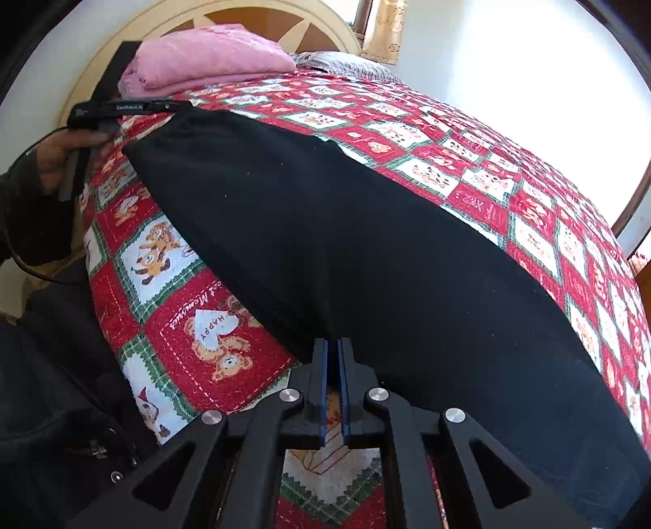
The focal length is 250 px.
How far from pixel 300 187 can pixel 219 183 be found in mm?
72

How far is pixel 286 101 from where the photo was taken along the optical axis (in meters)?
0.398

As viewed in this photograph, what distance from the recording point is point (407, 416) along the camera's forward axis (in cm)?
6.6

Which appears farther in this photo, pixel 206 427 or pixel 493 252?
pixel 493 252

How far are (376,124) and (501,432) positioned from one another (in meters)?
0.452

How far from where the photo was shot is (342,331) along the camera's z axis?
13.0 centimetres

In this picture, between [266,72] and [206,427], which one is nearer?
[206,427]

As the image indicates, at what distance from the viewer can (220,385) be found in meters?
0.116

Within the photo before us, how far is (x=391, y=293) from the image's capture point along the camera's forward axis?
142mm

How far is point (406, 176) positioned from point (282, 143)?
0.479ft

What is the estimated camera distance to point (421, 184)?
0.263m

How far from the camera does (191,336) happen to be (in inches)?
5.13

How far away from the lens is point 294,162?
0.647 feet

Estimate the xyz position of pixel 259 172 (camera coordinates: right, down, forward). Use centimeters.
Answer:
(-5.8, -9.1, 19.2)

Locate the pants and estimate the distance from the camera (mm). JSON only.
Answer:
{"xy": [366, 252], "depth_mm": 155}

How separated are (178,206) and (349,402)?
197 mm

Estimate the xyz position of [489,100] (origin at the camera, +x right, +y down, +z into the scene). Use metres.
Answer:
(1.366, -1.520, 1.362)

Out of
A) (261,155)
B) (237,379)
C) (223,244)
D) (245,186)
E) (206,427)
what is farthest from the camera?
(261,155)
